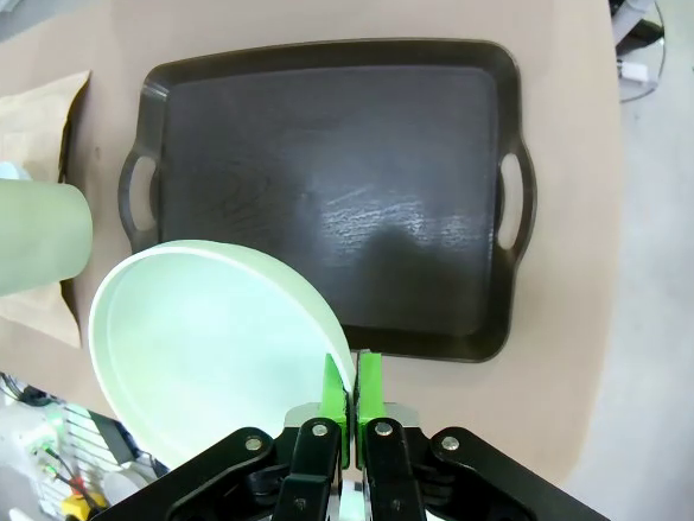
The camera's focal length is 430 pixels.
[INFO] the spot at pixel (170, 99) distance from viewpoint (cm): 44
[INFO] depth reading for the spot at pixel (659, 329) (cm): 115
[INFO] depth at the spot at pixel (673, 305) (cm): 113
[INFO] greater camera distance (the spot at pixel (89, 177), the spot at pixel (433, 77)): spot at pixel (89, 177)
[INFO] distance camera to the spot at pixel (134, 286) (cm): 15
